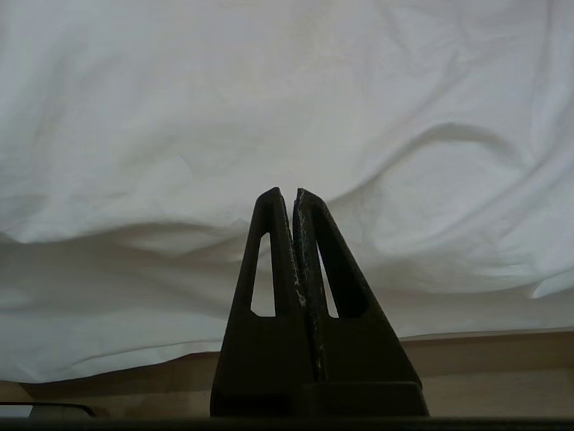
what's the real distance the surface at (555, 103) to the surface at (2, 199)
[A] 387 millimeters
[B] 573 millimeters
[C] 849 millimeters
A
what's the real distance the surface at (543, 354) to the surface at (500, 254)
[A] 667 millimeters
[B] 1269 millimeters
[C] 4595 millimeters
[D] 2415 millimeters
A
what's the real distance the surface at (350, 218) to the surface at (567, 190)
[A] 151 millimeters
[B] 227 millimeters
A
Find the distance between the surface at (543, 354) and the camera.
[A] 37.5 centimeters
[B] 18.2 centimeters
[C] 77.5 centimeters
C
